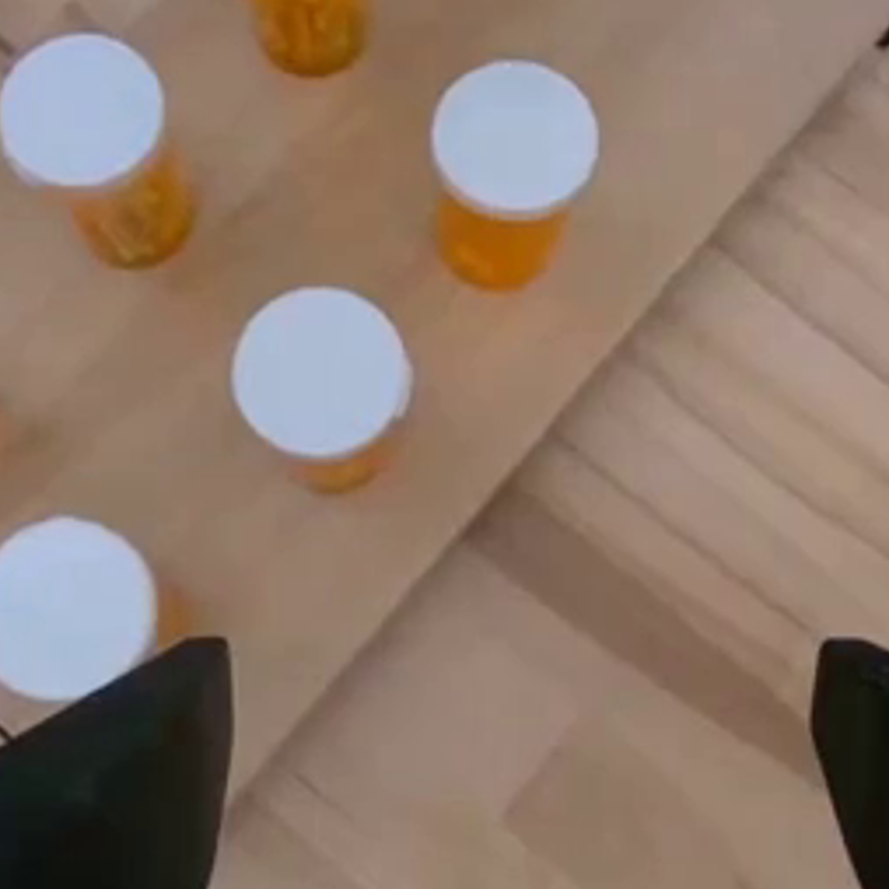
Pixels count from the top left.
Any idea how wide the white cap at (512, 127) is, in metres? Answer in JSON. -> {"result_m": 0.045}
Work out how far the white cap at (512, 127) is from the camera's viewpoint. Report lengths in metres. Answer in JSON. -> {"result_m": 0.312}
